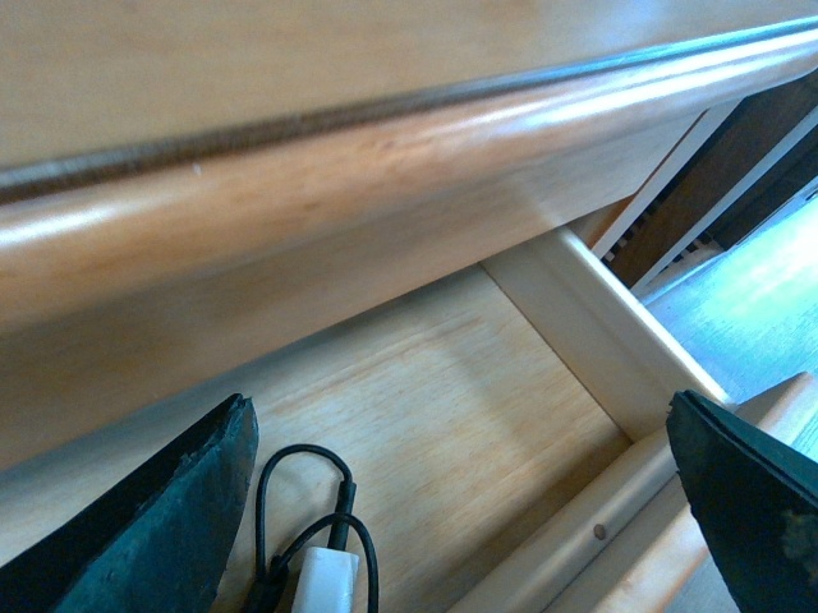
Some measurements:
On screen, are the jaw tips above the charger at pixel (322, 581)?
Yes.
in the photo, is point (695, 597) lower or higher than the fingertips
In the photo, point (695, 597) appears lower than the fingertips.
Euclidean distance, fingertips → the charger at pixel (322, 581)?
146 mm from the fingertips.
